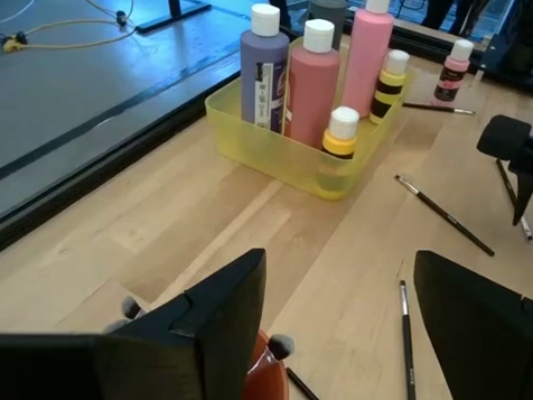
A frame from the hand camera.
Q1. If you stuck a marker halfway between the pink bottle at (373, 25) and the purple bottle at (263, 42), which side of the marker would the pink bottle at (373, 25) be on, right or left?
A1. right

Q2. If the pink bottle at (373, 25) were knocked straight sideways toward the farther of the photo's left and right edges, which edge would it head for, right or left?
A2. left

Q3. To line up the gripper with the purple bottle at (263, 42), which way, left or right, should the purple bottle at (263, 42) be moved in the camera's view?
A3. right

